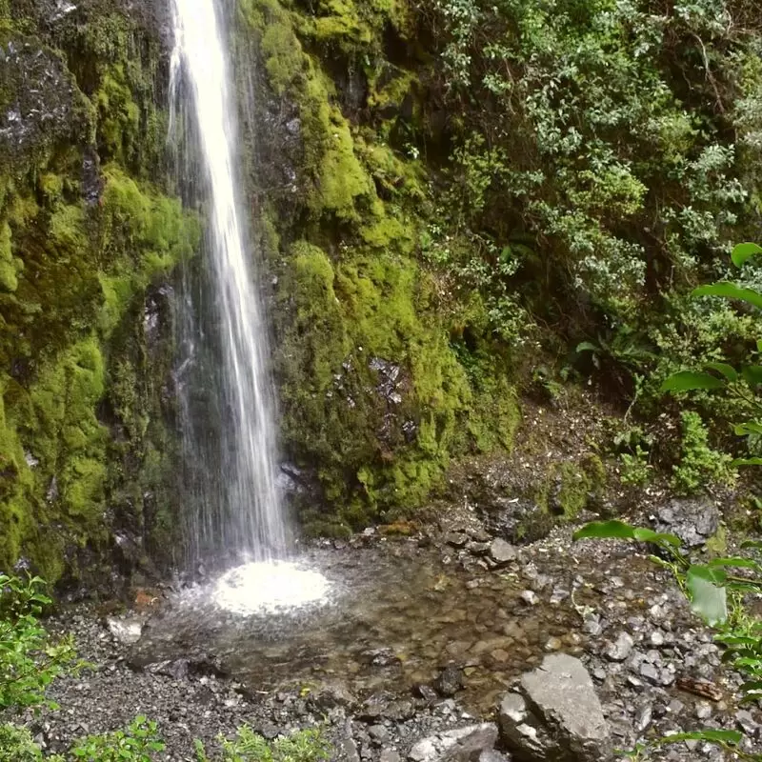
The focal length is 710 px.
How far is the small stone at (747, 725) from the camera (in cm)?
427.3
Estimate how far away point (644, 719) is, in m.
4.270
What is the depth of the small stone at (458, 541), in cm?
639.8
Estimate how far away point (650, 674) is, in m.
4.703
